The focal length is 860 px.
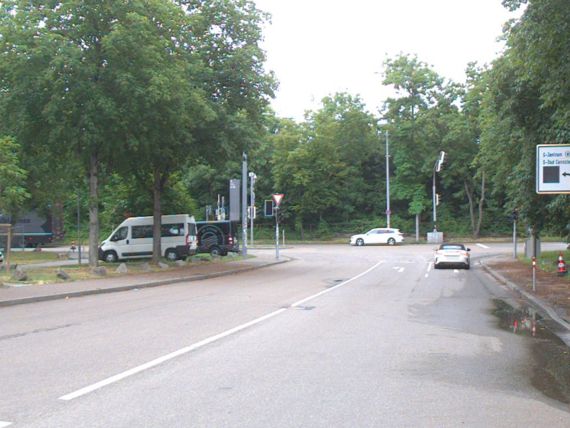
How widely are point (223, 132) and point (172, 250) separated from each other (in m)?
9.20

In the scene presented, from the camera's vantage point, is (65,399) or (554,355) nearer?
(65,399)

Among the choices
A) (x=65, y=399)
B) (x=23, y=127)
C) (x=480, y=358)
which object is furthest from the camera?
(x=23, y=127)

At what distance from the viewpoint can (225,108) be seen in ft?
136

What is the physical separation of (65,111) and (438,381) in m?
25.3

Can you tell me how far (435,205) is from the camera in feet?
262

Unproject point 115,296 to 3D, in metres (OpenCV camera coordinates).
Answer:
(-4.54, 2.12, 23.00)

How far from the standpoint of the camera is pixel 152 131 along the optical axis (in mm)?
36850

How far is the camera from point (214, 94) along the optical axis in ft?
138

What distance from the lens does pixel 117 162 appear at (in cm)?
3691

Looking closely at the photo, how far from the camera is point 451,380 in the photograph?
9.89 m

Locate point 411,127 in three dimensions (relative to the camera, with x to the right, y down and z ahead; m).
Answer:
(11.80, -7.70, 79.75)

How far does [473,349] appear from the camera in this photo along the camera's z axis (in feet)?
42.4

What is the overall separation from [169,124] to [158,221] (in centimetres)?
864

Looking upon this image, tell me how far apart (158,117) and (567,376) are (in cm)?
1767

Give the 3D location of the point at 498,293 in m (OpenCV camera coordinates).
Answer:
(6.65, 2.35, 26.50)

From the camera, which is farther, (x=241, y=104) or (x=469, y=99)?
(x=469, y=99)

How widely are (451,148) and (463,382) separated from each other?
7157cm

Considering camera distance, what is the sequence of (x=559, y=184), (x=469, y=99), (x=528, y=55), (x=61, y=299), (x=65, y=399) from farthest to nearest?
(x=469, y=99) > (x=559, y=184) > (x=61, y=299) > (x=528, y=55) > (x=65, y=399)

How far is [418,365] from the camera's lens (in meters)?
11.1

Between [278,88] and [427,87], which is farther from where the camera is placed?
[427,87]

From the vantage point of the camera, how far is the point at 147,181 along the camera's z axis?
44.2 meters

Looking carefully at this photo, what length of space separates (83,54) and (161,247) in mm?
13864
